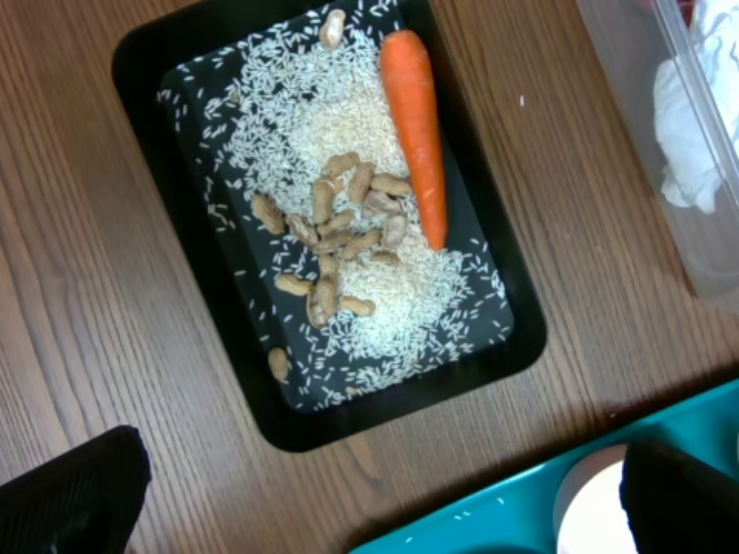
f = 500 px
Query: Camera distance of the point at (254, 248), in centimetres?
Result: 33.5 cm
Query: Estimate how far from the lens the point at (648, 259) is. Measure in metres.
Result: 0.329 m
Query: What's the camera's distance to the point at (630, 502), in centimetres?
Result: 9.2 cm
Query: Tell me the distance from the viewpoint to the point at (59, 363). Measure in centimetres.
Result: 34.9 cm
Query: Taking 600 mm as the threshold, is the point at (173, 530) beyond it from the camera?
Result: No
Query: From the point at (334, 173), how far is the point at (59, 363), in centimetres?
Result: 23.1 cm
